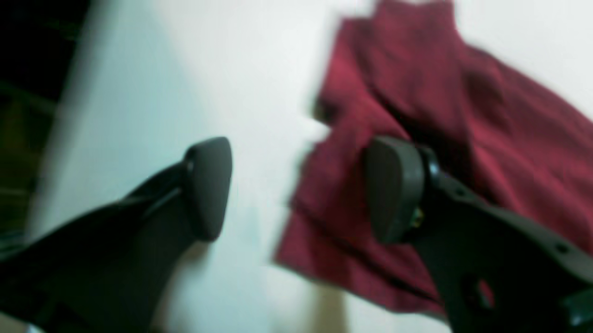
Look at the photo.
Estimate the camera's range to the point at (x=534, y=137). In inches, please. 6.0
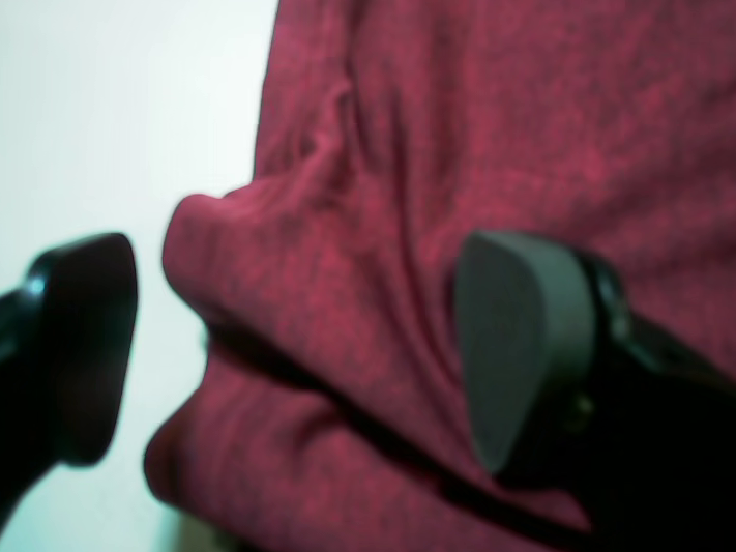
Estimate the camera's range to the point at (x=60, y=403). In inches, please. 2.9
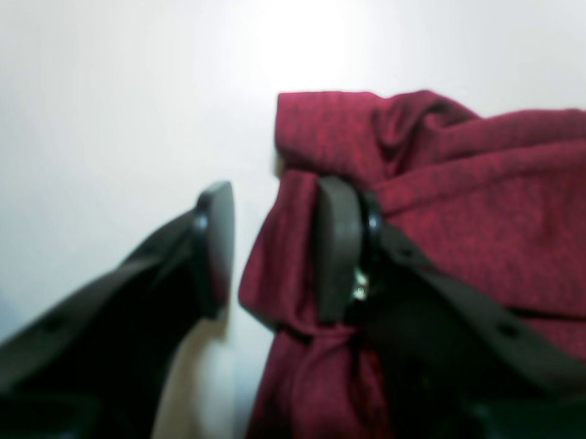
Estimate the camera's range to the point at (x=398, y=322). In inches, please. 3.2
